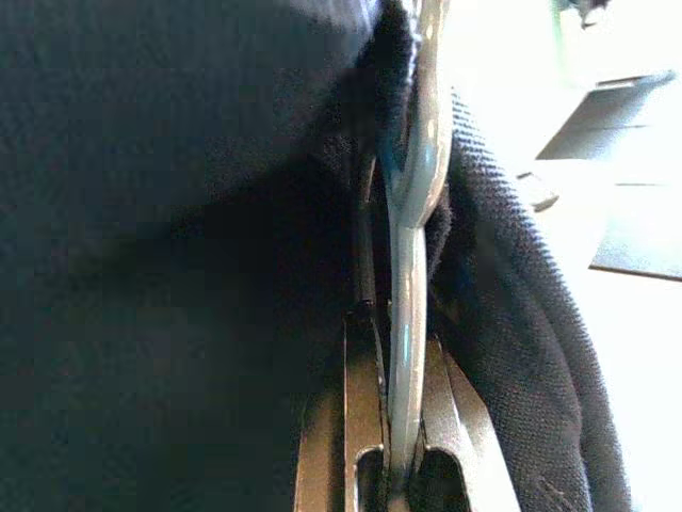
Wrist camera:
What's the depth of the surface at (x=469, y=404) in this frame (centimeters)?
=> 6.8 cm
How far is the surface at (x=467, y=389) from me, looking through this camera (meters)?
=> 0.070 m
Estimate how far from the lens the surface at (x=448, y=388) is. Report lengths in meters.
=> 0.069 m
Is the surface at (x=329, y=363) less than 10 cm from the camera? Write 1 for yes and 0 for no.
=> 1
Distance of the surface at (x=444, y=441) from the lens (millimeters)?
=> 61 mm
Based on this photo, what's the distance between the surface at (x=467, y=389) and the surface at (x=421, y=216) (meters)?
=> 0.030 m
